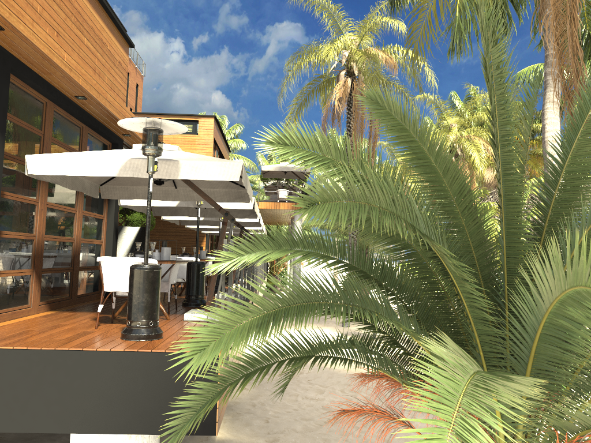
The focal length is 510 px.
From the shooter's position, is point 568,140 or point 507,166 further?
point 568,140

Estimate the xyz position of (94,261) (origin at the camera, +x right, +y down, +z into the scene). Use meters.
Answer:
(-3.47, 0.85, 8.83)

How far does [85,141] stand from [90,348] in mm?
4681

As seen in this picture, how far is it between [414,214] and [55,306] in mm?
5869

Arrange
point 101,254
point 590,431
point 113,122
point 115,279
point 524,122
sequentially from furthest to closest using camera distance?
point 101,254
point 113,122
point 115,279
point 524,122
point 590,431

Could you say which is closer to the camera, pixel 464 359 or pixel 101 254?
pixel 464 359

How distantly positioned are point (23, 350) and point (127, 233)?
6642mm

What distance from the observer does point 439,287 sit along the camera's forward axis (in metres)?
4.69

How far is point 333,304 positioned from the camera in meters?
3.48

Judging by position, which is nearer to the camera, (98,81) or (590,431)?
(590,431)

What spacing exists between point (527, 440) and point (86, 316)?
5252 mm

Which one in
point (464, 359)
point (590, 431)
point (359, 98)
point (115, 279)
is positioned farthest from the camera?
point (115, 279)

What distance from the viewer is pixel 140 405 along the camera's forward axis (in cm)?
439

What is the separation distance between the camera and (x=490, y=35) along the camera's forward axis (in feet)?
9.46

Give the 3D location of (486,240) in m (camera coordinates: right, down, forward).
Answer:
(1.74, 0.26, 4.65)

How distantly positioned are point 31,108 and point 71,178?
3.36 feet

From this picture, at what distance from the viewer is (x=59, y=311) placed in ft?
23.1

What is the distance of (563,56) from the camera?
5.52m

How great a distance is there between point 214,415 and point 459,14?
1014cm

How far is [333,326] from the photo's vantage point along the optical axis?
19.8m

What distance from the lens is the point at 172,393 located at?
14.5ft

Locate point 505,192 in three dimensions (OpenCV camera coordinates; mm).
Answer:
(1500, -134, 3648)

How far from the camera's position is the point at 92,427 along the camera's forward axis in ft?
14.3
